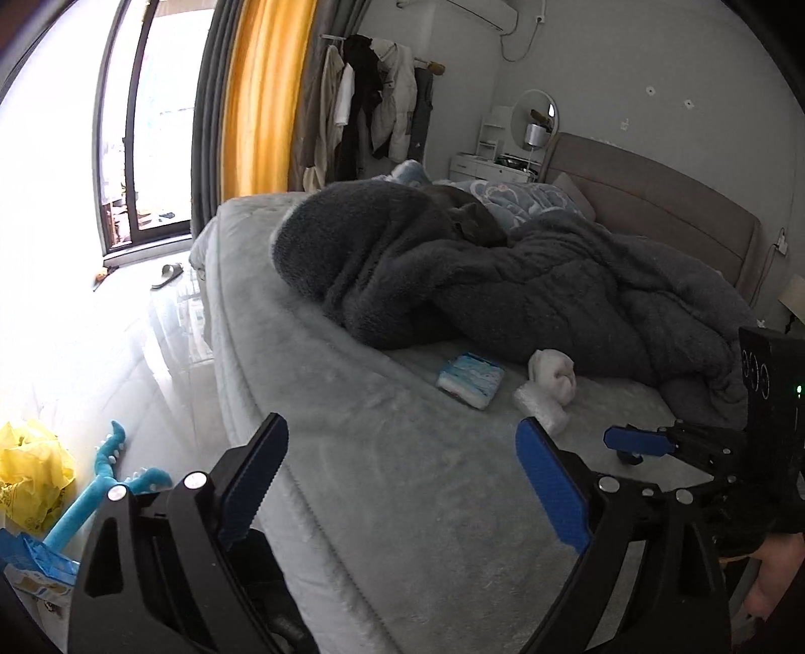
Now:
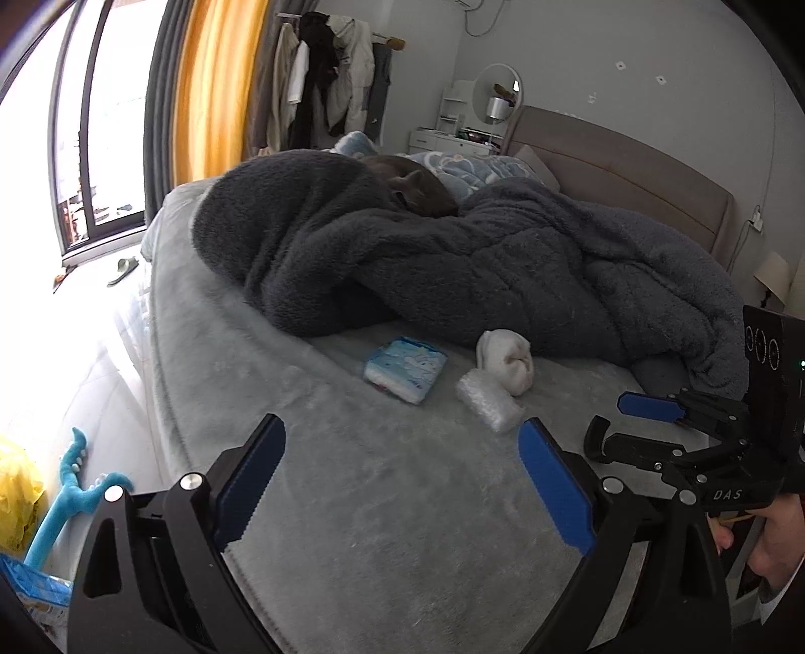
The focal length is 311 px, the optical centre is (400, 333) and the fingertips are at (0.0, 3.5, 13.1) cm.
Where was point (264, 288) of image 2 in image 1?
[347, 303]
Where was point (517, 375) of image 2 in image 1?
[564, 388]
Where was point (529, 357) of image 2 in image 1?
[572, 374]
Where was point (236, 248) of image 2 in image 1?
[320, 266]
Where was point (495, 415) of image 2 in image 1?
[547, 420]
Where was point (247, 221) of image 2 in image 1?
[333, 242]
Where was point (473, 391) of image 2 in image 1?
[528, 400]
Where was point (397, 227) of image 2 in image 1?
[464, 257]
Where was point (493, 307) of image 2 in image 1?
[543, 330]
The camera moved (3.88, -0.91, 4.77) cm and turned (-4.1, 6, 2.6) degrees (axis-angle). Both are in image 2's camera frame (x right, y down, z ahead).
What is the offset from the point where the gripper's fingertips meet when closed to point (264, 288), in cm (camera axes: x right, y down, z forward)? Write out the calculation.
In image 1: (347, 303)
Lens distortion: too large to triangulate
Depth ≈ 28.8 cm
Right of the camera ≈ -13.6 cm
Down from the camera ≈ -4.6 cm
From the fingertips = (right, down, depth) − fingertips = (-13.6, -4.6, 28.8) − (0.0, 3.5, 13.1) = (-13.6, -8.1, 15.7) cm
Between the fingers? no
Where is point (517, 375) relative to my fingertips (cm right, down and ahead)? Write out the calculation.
In image 1: (564, 388)
Lens distortion: too large to triangulate
Depth ≈ 27.7 cm
Right of the camera ≈ 11.1 cm
Down from the camera ≈ 4.0 cm
From the fingertips = (right, down, depth) − fingertips = (11.1, 4.0, 27.7) − (0.0, 3.5, 13.1) = (11.1, 0.5, 14.6) cm
Between the fingers? no
